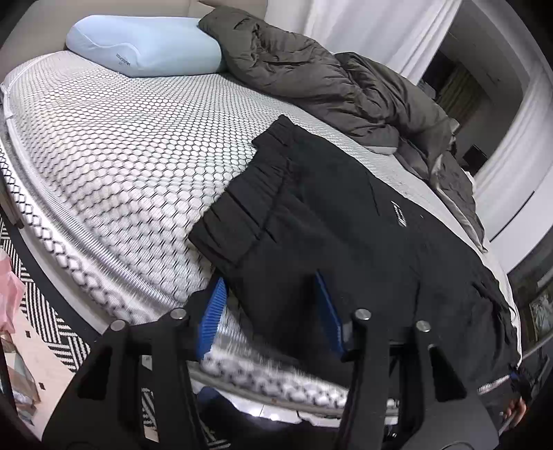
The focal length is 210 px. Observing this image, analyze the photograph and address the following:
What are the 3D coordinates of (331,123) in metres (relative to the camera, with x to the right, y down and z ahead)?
(0.191, -0.322, 0.628)

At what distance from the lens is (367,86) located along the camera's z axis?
747 millimetres

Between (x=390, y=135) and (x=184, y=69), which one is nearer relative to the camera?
(x=184, y=69)

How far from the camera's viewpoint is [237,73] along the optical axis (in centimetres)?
57.8

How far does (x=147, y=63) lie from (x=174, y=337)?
55.7 cm

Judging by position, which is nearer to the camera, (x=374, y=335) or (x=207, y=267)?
(x=374, y=335)

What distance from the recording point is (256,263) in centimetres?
12.8

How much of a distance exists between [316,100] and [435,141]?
57.3 centimetres

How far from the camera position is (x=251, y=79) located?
0.588 meters

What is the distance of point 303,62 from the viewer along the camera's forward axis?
2.109 feet

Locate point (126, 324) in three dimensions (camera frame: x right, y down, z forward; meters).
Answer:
(-0.061, 0.042, 0.066)

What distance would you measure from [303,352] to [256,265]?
6.1 cm

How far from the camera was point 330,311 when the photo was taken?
8.7 centimetres

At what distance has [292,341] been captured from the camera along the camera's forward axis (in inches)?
4.38

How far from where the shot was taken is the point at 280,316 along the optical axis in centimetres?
11.5

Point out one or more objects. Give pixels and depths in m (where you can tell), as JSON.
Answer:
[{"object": "rumpled dark olive quilt", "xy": [328, 83], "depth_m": 0.609}, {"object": "black-and-white chevron rug", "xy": [45, 312]}, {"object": "small white logo", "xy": [399, 215]}, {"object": "pale blue pillow", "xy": [145, 45]}, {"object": "bed", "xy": [114, 166]}]

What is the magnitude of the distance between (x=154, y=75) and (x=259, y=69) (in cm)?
36.7

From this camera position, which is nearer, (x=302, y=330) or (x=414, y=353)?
(x=414, y=353)
